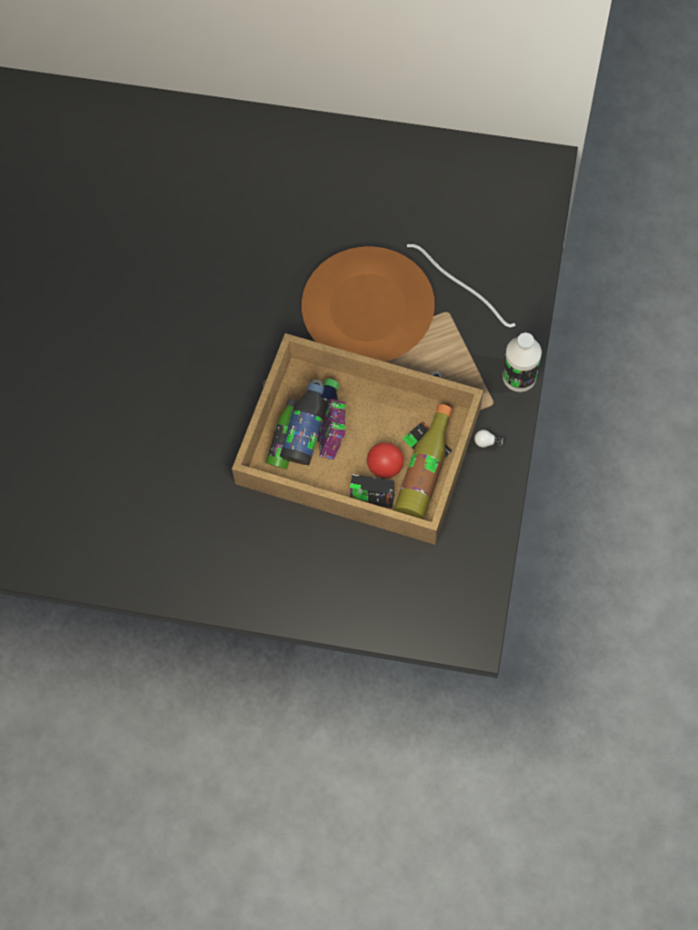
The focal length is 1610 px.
Estimate the real-world distance between the bottle near (424, 468) and pixel (92, 655). No need to be exact. Spell it out. -> one hundred thirteen centimetres
Distance from the plate near (368, 302) to the box near (333, 429)? No need to be exact. Spell it out. -> thirty-seven centimetres
how far between pixel (306, 426) and pixel (312, 367)
No need to be exact. Spell it out. -> twenty-one centimetres
The plate near (368, 302) — depth? No need to be exact. Spell it out. -> three hundred twenty-two centimetres
In this picture, how far from the camera is pixel (444, 552)? No need to be exact. Spell it out. -> three hundred one centimetres
